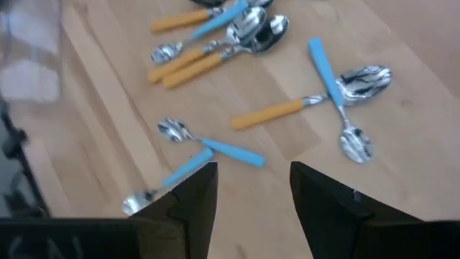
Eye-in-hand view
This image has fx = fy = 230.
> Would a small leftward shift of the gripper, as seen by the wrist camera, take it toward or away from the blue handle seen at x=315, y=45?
Away from.
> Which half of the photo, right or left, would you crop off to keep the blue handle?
Left.
